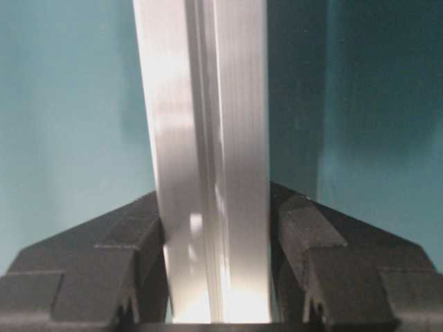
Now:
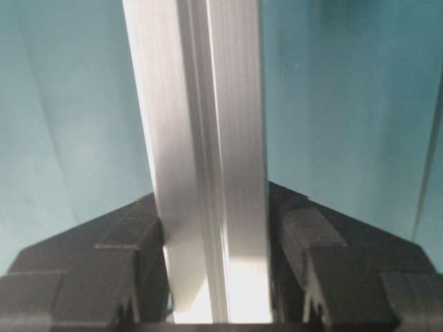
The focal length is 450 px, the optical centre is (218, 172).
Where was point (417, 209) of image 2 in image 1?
out of view
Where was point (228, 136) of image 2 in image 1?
moved
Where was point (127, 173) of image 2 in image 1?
out of view
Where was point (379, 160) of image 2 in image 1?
out of view
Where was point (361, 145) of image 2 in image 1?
out of view
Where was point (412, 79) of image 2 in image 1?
out of view
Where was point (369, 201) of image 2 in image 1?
out of view
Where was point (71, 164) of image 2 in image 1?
out of view
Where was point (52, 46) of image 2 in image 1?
out of view
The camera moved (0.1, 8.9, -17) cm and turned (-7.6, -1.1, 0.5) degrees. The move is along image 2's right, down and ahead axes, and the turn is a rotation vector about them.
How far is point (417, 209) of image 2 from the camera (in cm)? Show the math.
In image 1: out of view, so can't triangulate
Depth ≈ 41.4 cm
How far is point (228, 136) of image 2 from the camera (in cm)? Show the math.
In image 1: it moved, so can't triangulate
Depth ≈ 11.0 cm
